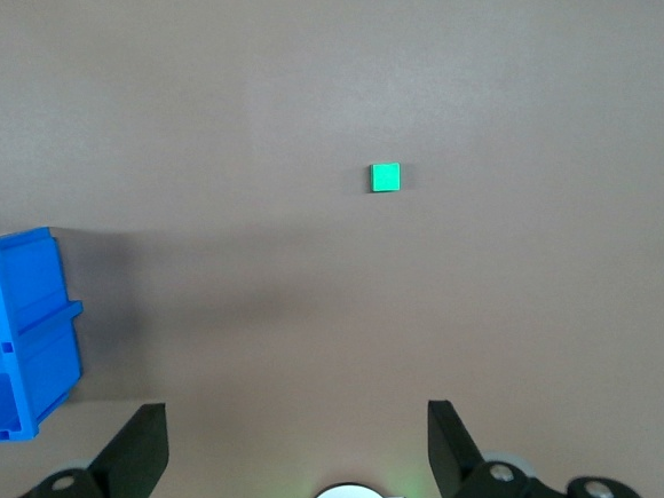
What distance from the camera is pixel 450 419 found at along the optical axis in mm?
133

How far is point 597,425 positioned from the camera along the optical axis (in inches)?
27.69

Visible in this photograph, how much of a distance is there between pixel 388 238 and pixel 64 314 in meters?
0.476

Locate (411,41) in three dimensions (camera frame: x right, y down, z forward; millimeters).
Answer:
(106, -277, 590)

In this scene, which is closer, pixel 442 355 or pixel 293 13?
pixel 293 13

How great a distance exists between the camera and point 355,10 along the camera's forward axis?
1.910 feet

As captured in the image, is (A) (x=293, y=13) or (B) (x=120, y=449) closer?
(B) (x=120, y=449)

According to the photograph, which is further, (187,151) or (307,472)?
(307,472)

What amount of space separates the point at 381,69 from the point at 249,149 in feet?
0.695

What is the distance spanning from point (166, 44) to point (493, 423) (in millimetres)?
742

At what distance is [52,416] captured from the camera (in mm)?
703

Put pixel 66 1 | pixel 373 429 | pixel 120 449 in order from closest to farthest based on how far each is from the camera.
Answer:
pixel 120 449 → pixel 66 1 → pixel 373 429

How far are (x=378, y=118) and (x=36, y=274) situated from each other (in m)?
0.508

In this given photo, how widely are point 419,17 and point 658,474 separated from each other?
0.803 m

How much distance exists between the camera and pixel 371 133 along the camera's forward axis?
614mm

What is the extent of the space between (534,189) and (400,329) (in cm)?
27.9

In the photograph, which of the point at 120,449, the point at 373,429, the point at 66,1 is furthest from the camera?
the point at 373,429

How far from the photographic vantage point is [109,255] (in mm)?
650

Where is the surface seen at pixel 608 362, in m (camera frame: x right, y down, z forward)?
(0.427, 0.175, 0.682)

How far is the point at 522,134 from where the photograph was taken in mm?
614

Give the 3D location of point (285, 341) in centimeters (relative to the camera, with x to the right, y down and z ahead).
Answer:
(-7.1, 14.2, 67.7)

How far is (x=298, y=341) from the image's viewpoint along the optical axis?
0.677 meters

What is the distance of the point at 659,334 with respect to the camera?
67.2 centimetres
